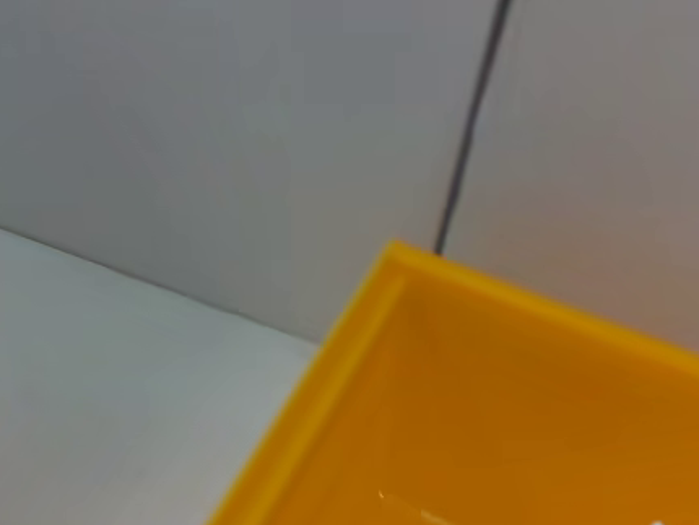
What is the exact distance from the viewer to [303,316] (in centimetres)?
43.0

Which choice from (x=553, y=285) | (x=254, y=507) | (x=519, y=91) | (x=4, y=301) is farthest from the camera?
(x=4, y=301)

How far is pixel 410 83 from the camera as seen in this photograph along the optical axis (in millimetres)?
333

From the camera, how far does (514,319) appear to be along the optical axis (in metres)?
0.326

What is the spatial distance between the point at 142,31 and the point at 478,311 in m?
0.158

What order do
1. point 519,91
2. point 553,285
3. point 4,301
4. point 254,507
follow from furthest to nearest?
point 4,301
point 553,285
point 519,91
point 254,507

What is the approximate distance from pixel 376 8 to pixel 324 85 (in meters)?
0.037

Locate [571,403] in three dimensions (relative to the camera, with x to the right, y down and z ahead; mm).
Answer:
(75, 48, 335)

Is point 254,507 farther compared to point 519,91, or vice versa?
point 519,91

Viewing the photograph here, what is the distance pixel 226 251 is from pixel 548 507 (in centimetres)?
16.7

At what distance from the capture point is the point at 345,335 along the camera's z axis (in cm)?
31.3

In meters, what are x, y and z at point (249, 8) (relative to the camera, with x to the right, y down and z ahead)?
(-0.034, -0.086, 0.337)

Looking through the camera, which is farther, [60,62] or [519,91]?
[60,62]

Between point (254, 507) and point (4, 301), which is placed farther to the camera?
point (4, 301)

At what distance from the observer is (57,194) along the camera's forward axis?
435 mm

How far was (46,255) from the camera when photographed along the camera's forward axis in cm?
45.4

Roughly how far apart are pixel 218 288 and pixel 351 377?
146 mm

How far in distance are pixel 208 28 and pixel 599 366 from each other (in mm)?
176

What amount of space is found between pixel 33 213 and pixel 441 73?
0.717 ft

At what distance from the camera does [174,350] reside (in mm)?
421

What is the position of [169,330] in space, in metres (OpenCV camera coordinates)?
(-0.079, 0.030, 0.430)

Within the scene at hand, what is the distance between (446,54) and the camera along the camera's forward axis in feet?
1.056

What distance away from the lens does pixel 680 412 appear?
12.63 inches
